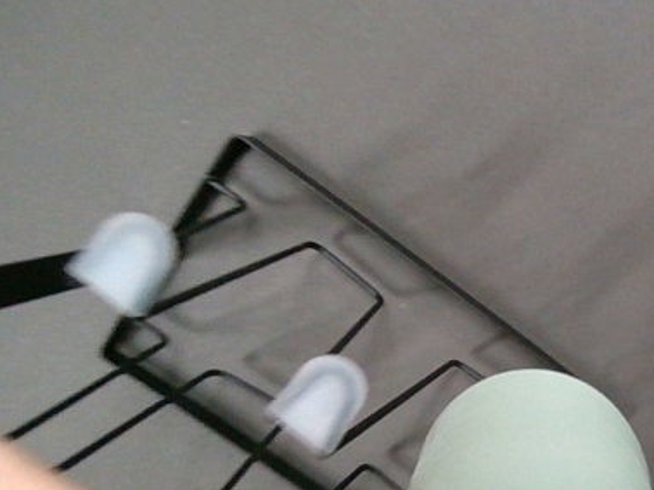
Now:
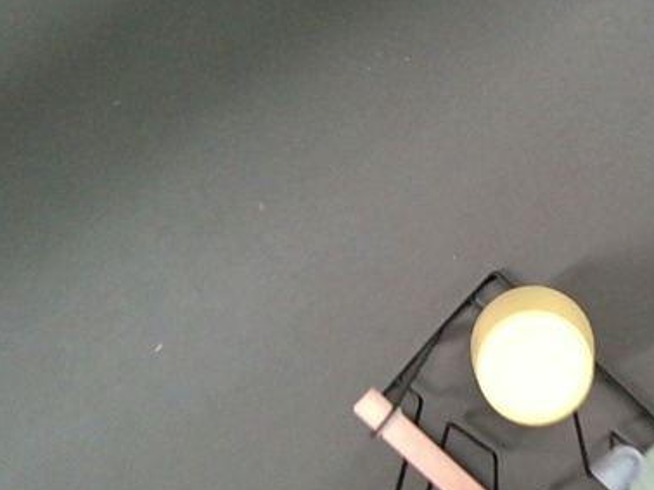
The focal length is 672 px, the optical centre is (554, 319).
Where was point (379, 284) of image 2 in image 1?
[80, 175]
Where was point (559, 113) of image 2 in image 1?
out of view
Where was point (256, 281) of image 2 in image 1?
out of view
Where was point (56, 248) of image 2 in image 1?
out of view
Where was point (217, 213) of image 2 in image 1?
out of view
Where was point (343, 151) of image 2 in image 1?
out of view
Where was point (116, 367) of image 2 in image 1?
out of view
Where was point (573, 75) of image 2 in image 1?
out of view
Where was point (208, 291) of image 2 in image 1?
out of view
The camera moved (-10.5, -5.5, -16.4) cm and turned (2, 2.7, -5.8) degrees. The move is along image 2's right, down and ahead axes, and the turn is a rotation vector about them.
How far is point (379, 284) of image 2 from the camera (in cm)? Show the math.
Same point in image 1: (80, 175)
Lens distortion: too large to triangulate
Estimated depth: about 46.3 cm
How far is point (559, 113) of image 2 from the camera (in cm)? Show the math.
Same point in image 1: out of view, so can't triangulate
Estimated depth: about 44.9 cm
